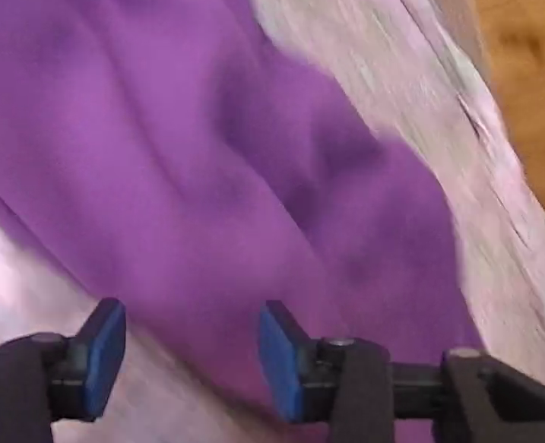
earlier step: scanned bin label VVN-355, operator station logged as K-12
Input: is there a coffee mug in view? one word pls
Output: No
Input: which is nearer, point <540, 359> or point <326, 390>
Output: Point <326, 390>.
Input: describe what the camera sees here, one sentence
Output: A piece of purple fabric lies over a pale, pinkish patterned cloth, with black gripper fingers with blue pads at the bottom and a brown wood-like surface in the top right corner.
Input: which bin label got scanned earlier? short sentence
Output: The scanned bin label was VVN-355.
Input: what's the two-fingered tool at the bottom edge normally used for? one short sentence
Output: It is used for gripping and picking up objects.
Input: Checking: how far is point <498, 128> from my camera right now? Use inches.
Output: Approx. 26 in.
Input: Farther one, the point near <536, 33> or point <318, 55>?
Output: The point near <536, 33>.
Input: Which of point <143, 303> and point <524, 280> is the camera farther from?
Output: Point <524, 280>.
